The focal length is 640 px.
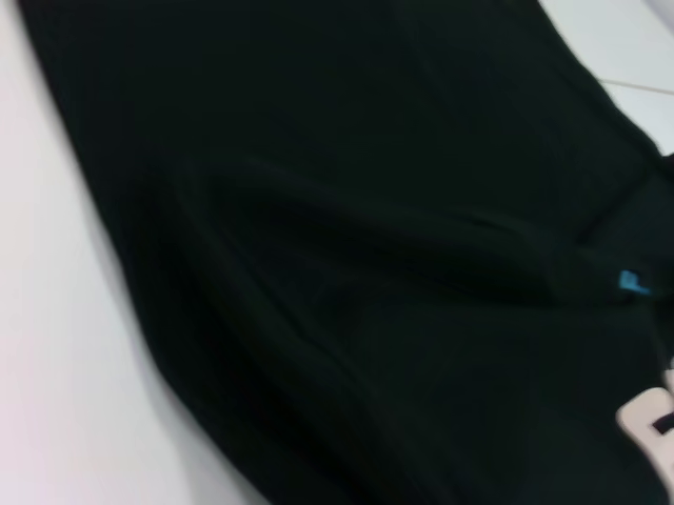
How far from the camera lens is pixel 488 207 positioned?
15.10 inches

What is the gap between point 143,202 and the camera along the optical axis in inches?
10.26

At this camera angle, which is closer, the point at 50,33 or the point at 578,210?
the point at 50,33

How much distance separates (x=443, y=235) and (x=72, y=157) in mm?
177

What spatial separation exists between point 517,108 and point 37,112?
0.327 metres

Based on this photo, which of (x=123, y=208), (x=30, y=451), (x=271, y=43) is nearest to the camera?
(x=30, y=451)

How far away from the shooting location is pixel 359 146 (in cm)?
35.6

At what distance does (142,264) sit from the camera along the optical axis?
246 millimetres

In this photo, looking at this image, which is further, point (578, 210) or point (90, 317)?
point (578, 210)

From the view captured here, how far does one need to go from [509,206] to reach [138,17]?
236 millimetres

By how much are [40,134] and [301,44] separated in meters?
0.170

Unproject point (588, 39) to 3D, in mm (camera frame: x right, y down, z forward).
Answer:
(275, -231, 692)

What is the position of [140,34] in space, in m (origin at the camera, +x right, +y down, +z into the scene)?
(-0.092, -0.108, 0.315)

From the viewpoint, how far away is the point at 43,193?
0.246 metres

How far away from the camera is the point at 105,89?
28.6 centimetres

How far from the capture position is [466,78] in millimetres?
451

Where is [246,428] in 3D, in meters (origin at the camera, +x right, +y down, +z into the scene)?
(-0.029, 0.061, 0.228)

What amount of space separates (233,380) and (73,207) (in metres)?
0.091

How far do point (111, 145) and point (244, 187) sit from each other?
0.058 meters

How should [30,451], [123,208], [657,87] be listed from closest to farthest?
[30,451] → [123,208] → [657,87]

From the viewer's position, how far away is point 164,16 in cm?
32.9

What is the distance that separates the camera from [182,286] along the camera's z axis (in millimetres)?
246

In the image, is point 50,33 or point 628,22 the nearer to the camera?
point 50,33
